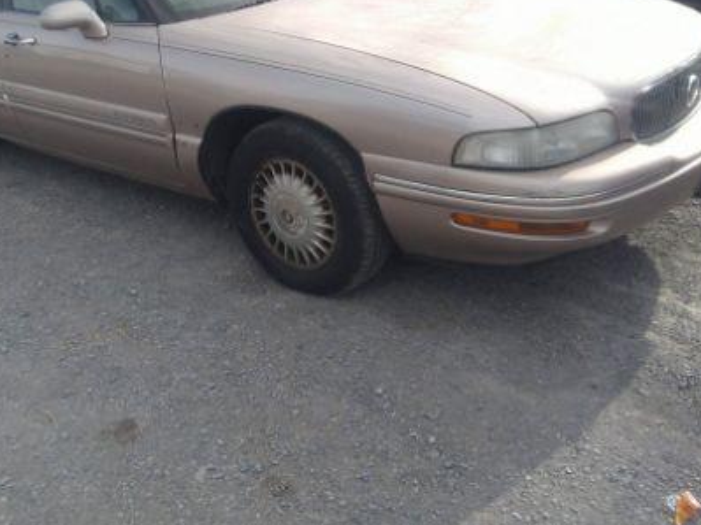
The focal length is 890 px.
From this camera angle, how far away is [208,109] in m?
3.57

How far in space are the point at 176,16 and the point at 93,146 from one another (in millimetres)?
865

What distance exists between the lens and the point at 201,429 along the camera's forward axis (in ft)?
9.61

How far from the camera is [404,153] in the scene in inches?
121

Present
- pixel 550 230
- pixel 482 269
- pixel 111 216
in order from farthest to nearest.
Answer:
pixel 111 216, pixel 482 269, pixel 550 230

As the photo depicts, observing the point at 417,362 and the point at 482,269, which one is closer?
the point at 417,362

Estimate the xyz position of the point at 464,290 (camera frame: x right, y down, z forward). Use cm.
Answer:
(46, 11, 366)

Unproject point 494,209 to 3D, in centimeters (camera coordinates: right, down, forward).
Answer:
(47, -18, 297)

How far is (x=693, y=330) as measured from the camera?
332 cm

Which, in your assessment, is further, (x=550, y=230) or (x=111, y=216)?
(x=111, y=216)

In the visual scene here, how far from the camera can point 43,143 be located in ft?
14.9

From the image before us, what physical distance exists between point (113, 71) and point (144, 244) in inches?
33.3

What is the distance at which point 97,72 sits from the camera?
3.90 metres

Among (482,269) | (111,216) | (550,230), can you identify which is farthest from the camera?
(111,216)

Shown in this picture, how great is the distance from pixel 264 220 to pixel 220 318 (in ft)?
1.47

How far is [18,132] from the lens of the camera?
183 inches

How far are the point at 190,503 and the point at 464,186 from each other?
1325mm

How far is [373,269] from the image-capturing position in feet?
11.4

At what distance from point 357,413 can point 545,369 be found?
681 millimetres

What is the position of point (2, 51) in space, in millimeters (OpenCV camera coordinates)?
(-1773, -1073, 4342)

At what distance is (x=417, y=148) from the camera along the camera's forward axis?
303 cm

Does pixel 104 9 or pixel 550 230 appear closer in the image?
pixel 550 230

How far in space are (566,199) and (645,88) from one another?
1.84 feet
